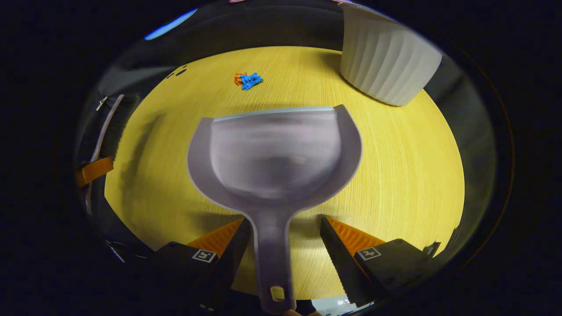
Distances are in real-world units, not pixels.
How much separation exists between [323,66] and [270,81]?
5.83 inches

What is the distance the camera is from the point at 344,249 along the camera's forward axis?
0.077m

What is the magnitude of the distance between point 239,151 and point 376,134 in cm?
19.8

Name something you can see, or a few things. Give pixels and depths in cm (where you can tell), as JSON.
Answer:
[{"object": "ribbed white garbage bin", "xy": [386, 61]}, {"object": "broom", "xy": [109, 127]}, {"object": "grey dustpan", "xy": [276, 153], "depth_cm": 16.5}]

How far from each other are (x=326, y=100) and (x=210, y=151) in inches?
7.66

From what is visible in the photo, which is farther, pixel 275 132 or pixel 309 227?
pixel 275 132

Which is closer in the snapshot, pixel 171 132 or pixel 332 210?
pixel 332 210

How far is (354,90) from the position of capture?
20.9 cm

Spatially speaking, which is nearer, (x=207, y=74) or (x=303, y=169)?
(x=303, y=169)

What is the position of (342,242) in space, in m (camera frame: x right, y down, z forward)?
(0.049, 0.074, 0.088)

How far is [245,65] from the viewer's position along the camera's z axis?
261mm

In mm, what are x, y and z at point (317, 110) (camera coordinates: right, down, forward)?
(47, -76, 170)

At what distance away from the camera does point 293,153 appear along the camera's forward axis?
163mm

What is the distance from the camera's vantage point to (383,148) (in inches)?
6.40

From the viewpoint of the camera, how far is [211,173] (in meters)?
0.157

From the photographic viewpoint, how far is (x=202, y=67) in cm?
29.5

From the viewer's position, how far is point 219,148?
17.3 cm

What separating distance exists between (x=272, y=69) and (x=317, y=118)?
19.3 cm
